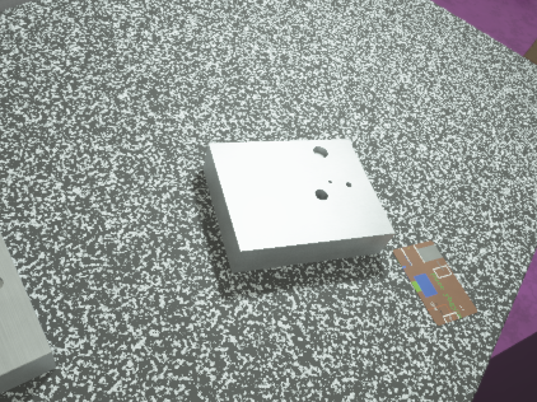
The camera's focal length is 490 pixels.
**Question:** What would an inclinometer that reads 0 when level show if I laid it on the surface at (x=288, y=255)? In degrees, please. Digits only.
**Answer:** 90

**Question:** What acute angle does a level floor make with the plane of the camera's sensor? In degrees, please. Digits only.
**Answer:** 41

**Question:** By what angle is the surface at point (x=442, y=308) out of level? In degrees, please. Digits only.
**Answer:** 0

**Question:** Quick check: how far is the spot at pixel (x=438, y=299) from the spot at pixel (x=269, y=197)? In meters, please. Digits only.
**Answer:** 0.19

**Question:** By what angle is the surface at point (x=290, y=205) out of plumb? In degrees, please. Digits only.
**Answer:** 90

